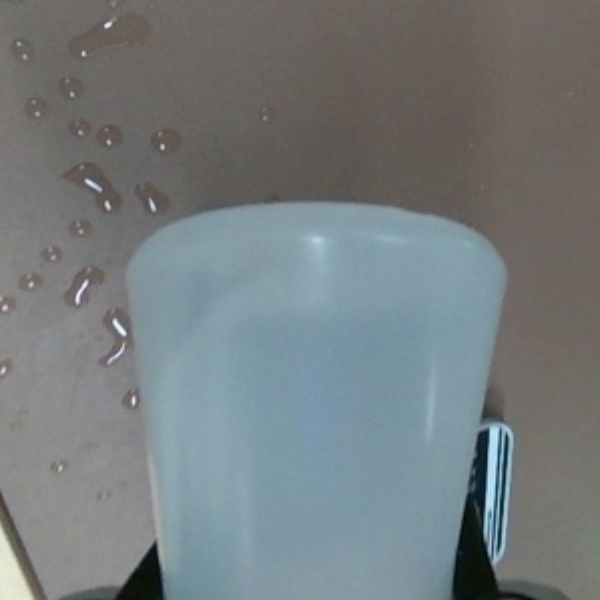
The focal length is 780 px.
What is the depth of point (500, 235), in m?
0.444
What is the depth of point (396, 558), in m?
0.117
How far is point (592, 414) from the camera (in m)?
0.560
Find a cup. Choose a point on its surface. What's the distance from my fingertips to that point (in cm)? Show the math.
Where the fingertips would meet: at (324, 538), depth ~ 16.4 cm
Cup: at (316, 338), depth ~ 11.4 cm
Forward = object depth - fingertip depth = 11.4 - 16.4 = -5.0 cm
Right of the fingertips ~ 0.2 cm
Down from the fingertips ~ -4.8 cm
Distance = sqrt(forward**2 + right**2 + down**2) = sqrt((-5.0)**2 + 0.2**2 + (-4.8)**2) = 6.9 cm
